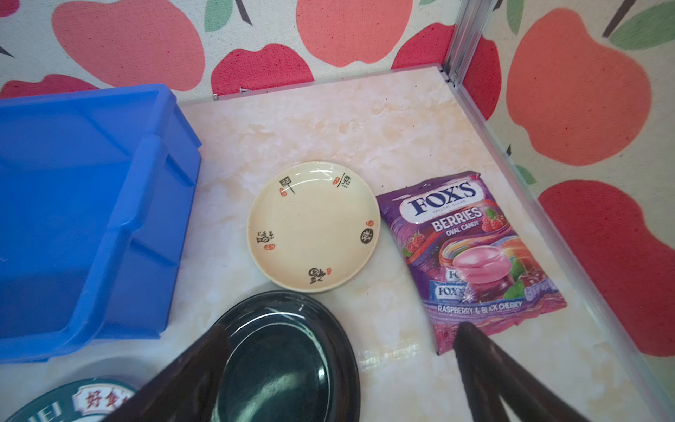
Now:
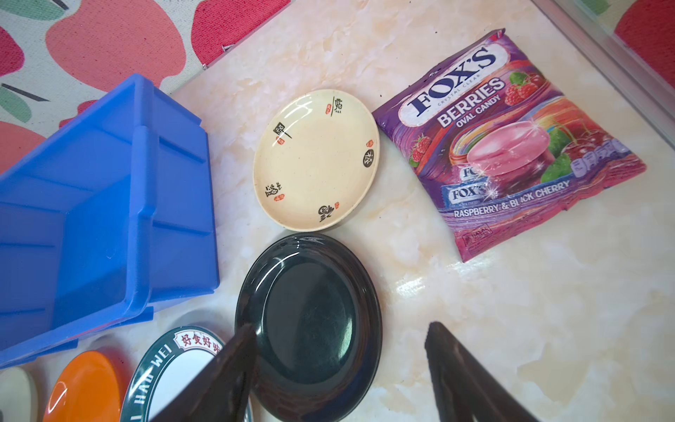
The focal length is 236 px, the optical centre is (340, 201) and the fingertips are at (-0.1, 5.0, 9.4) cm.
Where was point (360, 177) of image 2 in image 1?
[357, 251]
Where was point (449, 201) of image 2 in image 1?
[435, 295]
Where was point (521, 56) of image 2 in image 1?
[491, 197]
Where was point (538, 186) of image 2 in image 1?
[501, 300]
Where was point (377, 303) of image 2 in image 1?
[356, 382]
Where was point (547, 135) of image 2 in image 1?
[509, 262]
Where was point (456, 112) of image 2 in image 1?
[446, 223]
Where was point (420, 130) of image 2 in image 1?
[417, 227]
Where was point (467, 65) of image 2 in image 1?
[455, 190]
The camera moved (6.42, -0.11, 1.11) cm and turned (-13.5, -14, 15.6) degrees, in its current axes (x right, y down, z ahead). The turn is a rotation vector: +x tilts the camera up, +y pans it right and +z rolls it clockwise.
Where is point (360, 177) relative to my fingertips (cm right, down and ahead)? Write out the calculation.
In image 1: (357, 251)
Lens distortion: small
Corrected for the turn = (357, 251) rotated by (13.5, 14, -15.6) degrees = (422, 182)
Parallax in x = 422 - 360 = 62 px
Pixels from centre = 422 - 340 = 82 px
Depth = (focal length · move right - pixels from centre · move ahead) / parallax = (236 · 6.42 - 82 · 1.11) / 62 = (1515.12 - 91.02) / 62 = 1424.1 / 62 = 23.0 cm
Right of the camera ≈ 2.0 cm
Down from the camera ≈ -2.2 cm
From the fingertips = (right, down, depth) - fingertips = (2.0, -2.2, 23.0) - (-0.1, 5.0, 9.4) = (2.1, -7.2, 13.6) cm
Between the fingers? no
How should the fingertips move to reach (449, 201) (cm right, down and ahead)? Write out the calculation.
In image 1: (435, 295)
Lens distortion: small
Corrected for the turn = (435, 295) rotated by (13.5, 14, -15.6) degrees = (520, 205)
Parallax in x = 520 - 449 = 71 px
Pixels from centre = 520 - 340 = 180 px
Depth = (focal length · move right - pixels from centre · move ahead) / parallax = (236 · 6.42 - 180 · 1.11) / 71 = (1515.12 - 199.8) / 71 = 1315.32 / 71 = 18.5 cm
Right of the camera = (x - centre x) · depth / focal length = (449 - 340) · 18.5 / 236 = 8.5 cm
Down from the camera = (y - centre y) · depth / focal length = (201 - 201) · 18.5 / 236 = 0.0 cm
From the fingertips = (right, down, depth) - fingertips = (8.5, 0.0, 18.5) - (-0.1, 5.0, 9.4) = (8.6, -5.0, 9.1) cm
Between the fingers? no
